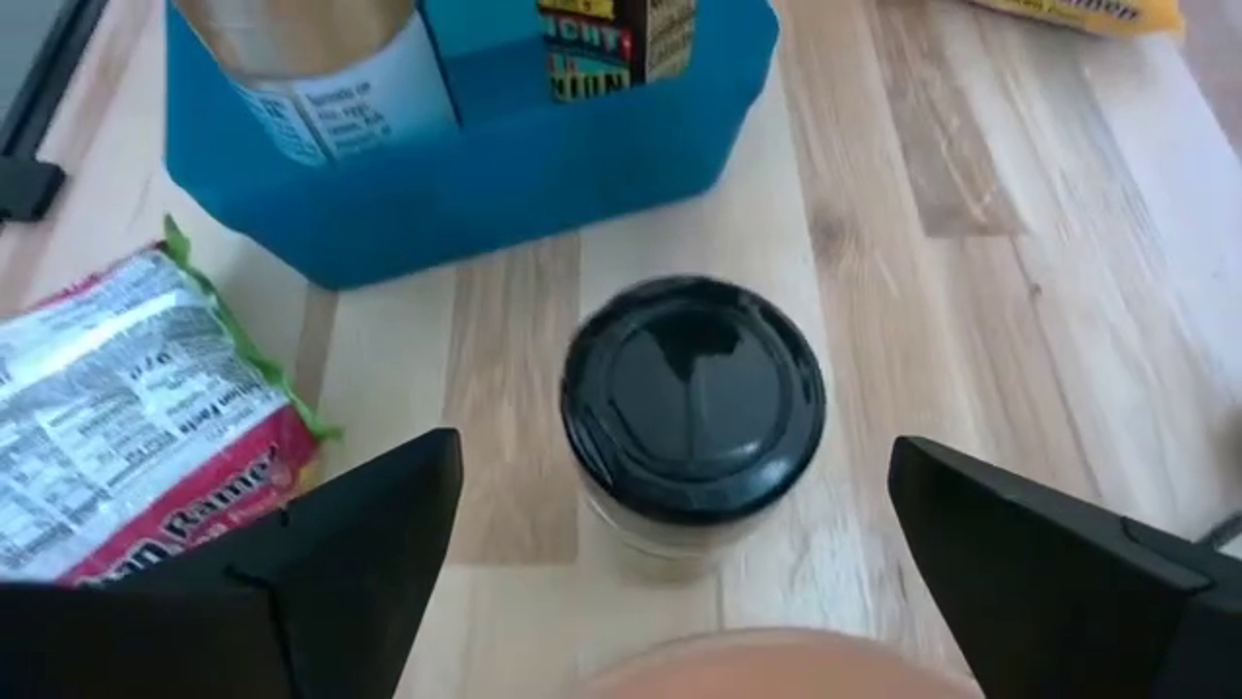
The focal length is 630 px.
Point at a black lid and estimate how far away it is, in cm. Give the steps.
Pixel: (691, 385)
Edge pixels: (561, 399), (823, 399)
Size in the image = 823 - 561 = 262 px
Real size ≈ 4.3 cm
Depth = focal length · real size / size in the image = 630 · 4.3 / 262 = 10.3 cm
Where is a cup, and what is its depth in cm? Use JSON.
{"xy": [330, 61], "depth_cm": 15.5}
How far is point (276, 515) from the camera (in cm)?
7.2
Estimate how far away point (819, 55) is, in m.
0.28
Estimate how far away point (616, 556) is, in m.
0.19
